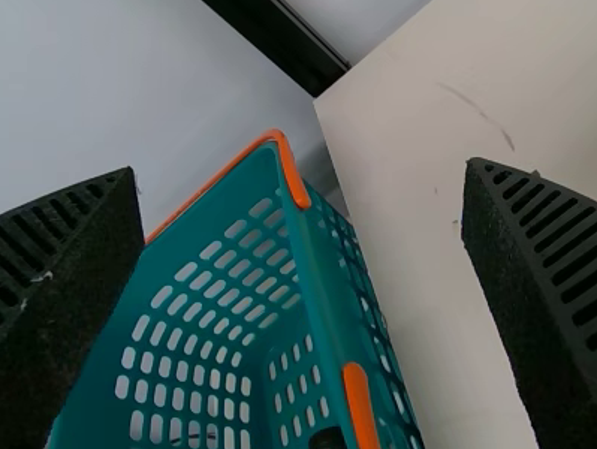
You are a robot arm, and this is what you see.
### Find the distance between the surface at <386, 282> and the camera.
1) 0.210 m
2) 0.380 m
2)

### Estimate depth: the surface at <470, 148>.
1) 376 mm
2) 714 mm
1)

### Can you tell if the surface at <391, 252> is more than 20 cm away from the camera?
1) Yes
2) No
1)

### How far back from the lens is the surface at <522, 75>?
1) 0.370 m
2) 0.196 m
1)

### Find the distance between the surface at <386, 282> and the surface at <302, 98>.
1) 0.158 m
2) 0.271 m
2)

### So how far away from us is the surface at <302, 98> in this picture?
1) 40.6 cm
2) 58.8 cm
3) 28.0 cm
2)

